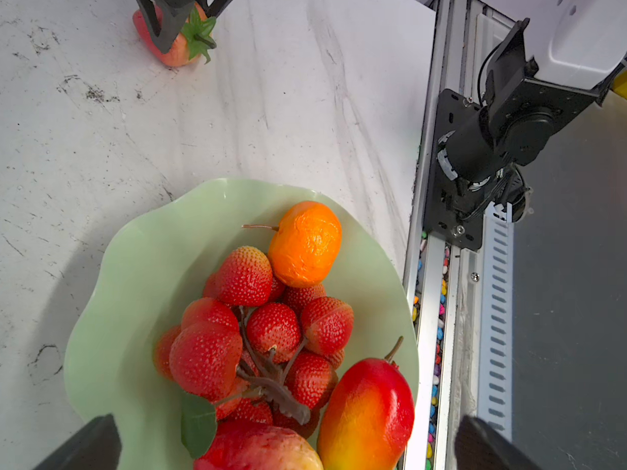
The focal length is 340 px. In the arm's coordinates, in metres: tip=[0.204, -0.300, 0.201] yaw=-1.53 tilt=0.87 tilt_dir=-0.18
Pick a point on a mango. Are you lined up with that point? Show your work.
Mango: pixel (364, 434)
Going straight down, the gripper lands at: (233, 414)
Error right in the picture ≈ 0.073 m
Error up in the picture ≈ -0.010 m
Picture right, in the arm's axes = (cos(yaw), sin(yaw)) = (cos(-1.53), sin(-1.53)) = (0.041, -0.999)
Picture up, in the arm's axes = (-sin(yaw), cos(yaw)) = (0.999, 0.041)
Move = error right * picture right + error up * picture up = 0.073 * (0.041, -0.999) + (-0.010) * (0.999, 0.041) = (-0.007, -0.073) m
New position = tip + move = (0.204, -0.300) + (-0.007, -0.073) = (0.197, -0.373) m
Length of the move = sqrt((-0.007)^2 + (-0.073)^2) = 0.073 m
Lined up (within 0.02 m)? 0.073 >= 0.02, so no
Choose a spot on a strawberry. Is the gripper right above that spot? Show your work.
Strawberry: pixel (169, 43)
Going straight down, the gripper lands at: (233, 414)
Error right in the picture ≈ -0.069 m
Error up in the picture ≈ 0.268 m
Picture right, in the arm's axes = (cos(yaw), sin(yaw)) = (cos(-1.53), sin(-1.53)) = (0.041, -0.999)
Picture up, in the arm's axes = (-sin(yaw), cos(yaw)) = (0.999, 0.041)
Move = error right * picture right + error up * picture up = -0.069 * (0.041, -0.999) + 0.268 * (0.999, 0.041) = (0.265, 0.080) m
New position = tip + move = (0.204, -0.300) + (0.265, 0.080) = (0.469, -0.220) m
Length of the move = sqrt(0.265^2 + 0.080^2) = 0.277 m
Lined up (within 0.02 m)? 0.277 >= 0.02, so no
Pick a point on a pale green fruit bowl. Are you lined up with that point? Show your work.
Pale green fruit bowl: pixel (138, 312)
Going straight down, the gripper lands at: (233, 414)
Error right in the picture ≈ -0.065 m
Error up in the picture ≈ 0.059 m
Picture right, in the arm's axes = (cos(yaw), sin(yaw)) = (cos(-1.53), sin(-1.53)) = (0.041, -0.999)
Picture up, in the arm's axes = (-sin(yaw), cos(yaw)) = (0.999, 0.041)
Move = error right * picture right + error up * picture up = -0.065 * (0.041, -0.999) + 0.059 * (0.999, 0.041) = (0.056, 0.067) m
New position = tip + move = (0.204, -0.300) + (0.056, 0.067) = (0.260, -0.233) m
Length of the move = sqrt(0.056^2 + 0.067^2) = 0.087 m
Lined up (within 0.02 m)? 0.087 >= 0.02, so no
